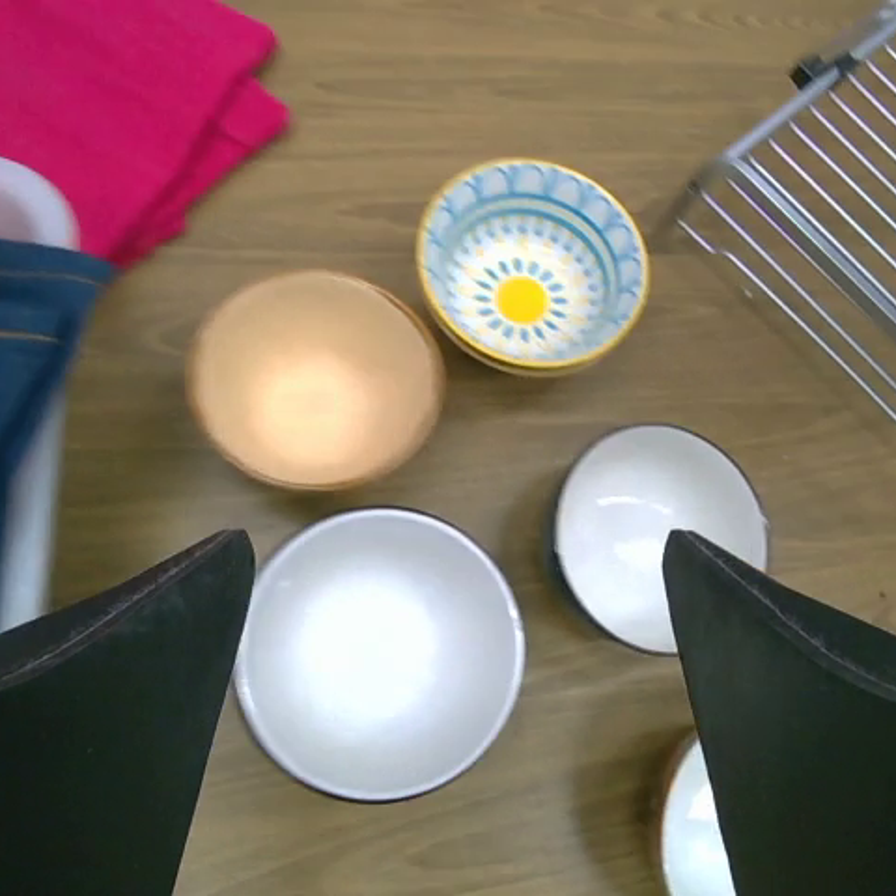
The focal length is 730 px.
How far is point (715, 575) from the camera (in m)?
0.119
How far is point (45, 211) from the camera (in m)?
0.294
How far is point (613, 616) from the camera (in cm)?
38.2
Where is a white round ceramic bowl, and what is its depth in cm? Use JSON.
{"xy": [376, 654], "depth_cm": 35.1}
